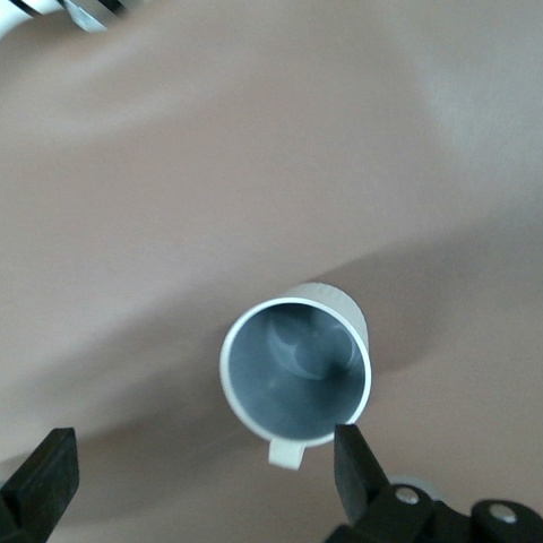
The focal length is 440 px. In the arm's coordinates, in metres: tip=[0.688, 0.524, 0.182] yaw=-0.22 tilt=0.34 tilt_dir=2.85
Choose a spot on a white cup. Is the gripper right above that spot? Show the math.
White cup: pixel (295, 373)
Going straight down, the gripper lands at: (295, 333)
Gap right in the picture ≈ 0.001 m
Gap up in the picture ≈ -0.029 m
Picture right, in the arm's axes = (cos(yaw), sin(yaw)) = (cos(-0.22), sin(-0.22)) = (0.976, -0.218)
Picture up, in the arm's axes = (-sin(yaw), cos(yaw)) = (0.218, 0.976)
Move = gap right * picture right + gap up * picture up = 0.001 * (0.976, -0.218) + (-0.029) * (0.218, 0.976) = (-0.005, -0.029) m
New position = tip + move = (0.688, 0.524) + (-0.005, -0.029) = (0.683, 0.495) m
Length of the move = sqrt((-0.005)^2 + (-0.029)^2) = 0.029 m
Lined up (within 0.02 m)? 0.029 >= 0.02, so no
